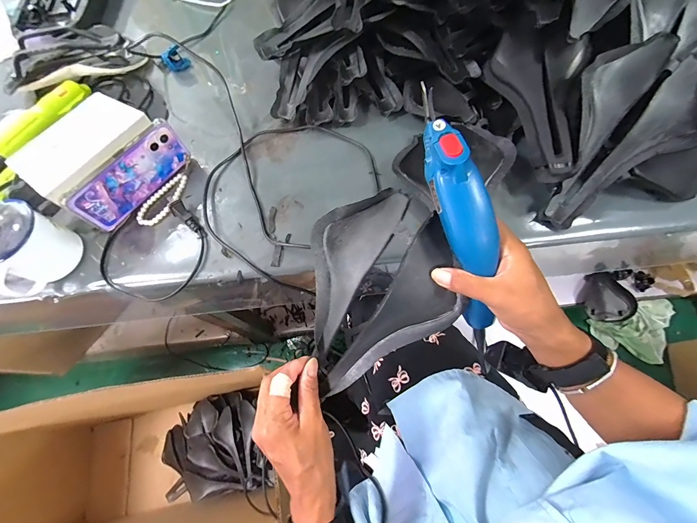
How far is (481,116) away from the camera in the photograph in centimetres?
46.5

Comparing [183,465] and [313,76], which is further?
[183,465]

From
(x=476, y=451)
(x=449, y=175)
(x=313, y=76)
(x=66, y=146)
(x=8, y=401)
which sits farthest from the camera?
(x=8, y=401)

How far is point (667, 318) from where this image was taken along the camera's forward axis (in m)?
1.18

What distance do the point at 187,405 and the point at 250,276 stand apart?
96.1 centimetres

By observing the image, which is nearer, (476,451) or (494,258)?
(494,258)

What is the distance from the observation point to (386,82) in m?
0.51

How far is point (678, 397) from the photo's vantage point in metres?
0.30

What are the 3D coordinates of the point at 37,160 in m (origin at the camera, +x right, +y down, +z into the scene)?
(-0.395, -0.129, 0.398)

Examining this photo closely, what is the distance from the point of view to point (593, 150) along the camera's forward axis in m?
0.41

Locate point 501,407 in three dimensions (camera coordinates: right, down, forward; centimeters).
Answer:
(20.1, 19.1, 41.0)

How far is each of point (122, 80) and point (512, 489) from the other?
33.75 inches

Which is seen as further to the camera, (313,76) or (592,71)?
(313,76)

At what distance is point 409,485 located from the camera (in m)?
0.40

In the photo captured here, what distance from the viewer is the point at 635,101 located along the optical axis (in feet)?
1.26

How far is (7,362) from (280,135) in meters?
1.02

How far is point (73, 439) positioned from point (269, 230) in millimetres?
1187

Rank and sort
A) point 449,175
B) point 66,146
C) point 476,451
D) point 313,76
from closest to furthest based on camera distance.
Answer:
1. point 449,175
2. point 476,451
3. point 66,146
4. point 313,76

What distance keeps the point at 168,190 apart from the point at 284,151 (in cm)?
18.7

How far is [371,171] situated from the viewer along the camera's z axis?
1.530ft

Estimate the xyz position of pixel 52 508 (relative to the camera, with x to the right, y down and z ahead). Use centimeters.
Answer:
(-87.4, 72.8, 92.2)

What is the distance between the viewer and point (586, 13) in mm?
372

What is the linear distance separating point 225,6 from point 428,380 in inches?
31.16
